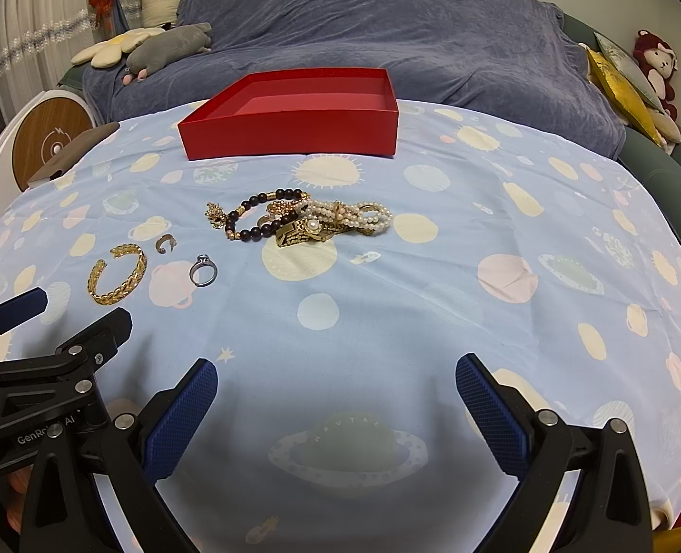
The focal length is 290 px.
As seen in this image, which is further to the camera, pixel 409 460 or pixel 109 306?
pixel 109 306

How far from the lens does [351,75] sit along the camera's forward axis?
404 mm

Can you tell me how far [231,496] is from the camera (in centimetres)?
10.3

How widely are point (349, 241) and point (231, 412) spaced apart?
0.136 metres

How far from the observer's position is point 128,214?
236mm

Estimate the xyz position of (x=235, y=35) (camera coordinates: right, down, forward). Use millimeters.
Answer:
(-497, -1153, 979)

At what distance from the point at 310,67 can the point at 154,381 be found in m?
0.920

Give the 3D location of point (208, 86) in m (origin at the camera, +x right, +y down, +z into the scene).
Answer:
(-0.450, -0.652, 0.776)

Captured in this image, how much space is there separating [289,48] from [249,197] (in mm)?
985

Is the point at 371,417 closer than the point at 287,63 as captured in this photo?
Yes

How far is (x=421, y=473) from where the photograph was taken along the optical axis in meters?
0.113

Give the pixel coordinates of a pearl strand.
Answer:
(357, 215)

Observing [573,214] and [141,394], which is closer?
[141,394]

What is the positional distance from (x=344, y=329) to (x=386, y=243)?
75 millimetres

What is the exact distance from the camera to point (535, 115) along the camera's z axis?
0.684 metres

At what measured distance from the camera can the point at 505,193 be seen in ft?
0.814

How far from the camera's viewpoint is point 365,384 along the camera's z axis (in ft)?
0.470

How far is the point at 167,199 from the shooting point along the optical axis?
247 millimetres
